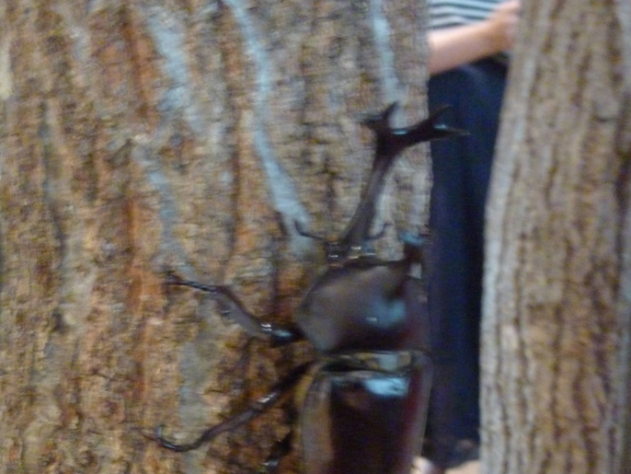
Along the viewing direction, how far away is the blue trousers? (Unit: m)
2.09
